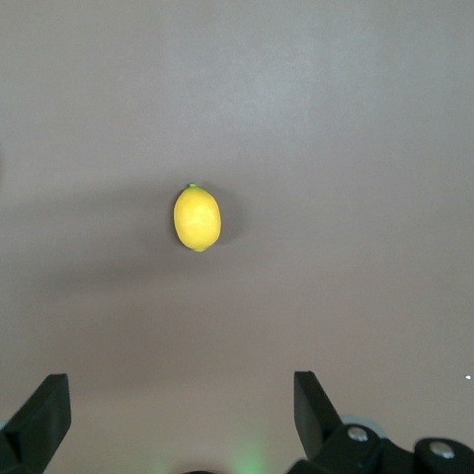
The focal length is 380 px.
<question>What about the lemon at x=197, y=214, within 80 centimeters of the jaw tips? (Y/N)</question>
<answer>Y.</answer>
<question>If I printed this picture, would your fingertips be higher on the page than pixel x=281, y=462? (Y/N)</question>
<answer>Y.</answer>
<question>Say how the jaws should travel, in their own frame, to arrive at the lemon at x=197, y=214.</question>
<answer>Right by 0.1 centimeters / up by 5.1 centimeters / forward by 34.3 centimeters.</answer>
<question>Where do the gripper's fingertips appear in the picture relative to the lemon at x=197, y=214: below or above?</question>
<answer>Below.</answer>
